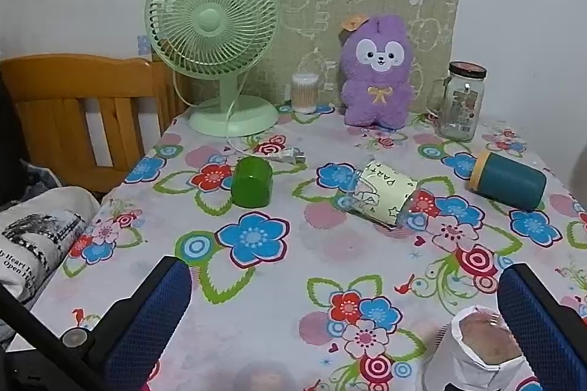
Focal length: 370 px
1. To keep a tool well away from the green desk fan, on which side of the purple plush toy should it wait, left or right in the image?
1) right 2) left
1
2. Which direction, left or right from the camera's perspective, does the purple plush toy travel if someone pushes it directly toward the green desk fan?
1) right 2) left
2
